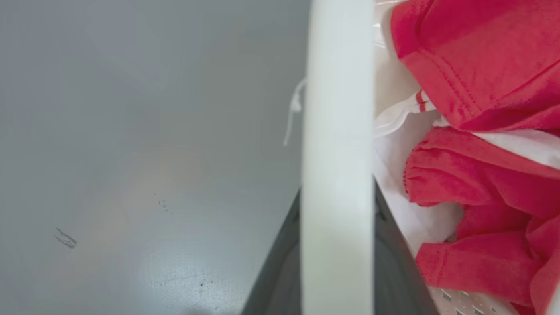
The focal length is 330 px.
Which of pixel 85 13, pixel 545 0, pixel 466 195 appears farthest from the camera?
pixel 85 13

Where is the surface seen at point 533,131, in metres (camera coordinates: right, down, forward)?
(0.111, -0.011, 0.127)

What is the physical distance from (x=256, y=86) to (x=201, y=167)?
0.346ft

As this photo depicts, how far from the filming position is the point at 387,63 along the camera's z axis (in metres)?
0.168

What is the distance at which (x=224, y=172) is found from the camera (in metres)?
0.367

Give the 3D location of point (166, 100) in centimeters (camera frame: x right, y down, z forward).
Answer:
(-11.4, -5.9, 35.0)

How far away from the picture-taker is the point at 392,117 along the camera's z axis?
0.168 metres

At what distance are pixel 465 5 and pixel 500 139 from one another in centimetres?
6.3

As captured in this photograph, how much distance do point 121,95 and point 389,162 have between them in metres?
0.280

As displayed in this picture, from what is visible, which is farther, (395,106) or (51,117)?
(51,117)

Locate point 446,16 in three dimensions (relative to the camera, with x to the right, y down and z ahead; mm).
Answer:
(77, -66, 140)

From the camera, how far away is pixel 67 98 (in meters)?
0.338

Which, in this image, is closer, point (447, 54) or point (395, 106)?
point (447, 54)

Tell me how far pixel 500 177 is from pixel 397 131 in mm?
58

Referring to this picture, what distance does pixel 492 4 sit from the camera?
128mm

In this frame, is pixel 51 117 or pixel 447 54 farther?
pixel 51 117

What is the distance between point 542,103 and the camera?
0.124 m

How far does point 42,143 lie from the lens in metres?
0.340

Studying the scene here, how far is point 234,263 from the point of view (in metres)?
0.373

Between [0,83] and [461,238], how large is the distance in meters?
0.413

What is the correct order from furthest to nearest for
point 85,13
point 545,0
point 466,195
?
point 85,13 → point 466,195 → point 545,0

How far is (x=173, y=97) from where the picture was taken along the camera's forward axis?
1.150 feet

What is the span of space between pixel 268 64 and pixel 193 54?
7.7cm
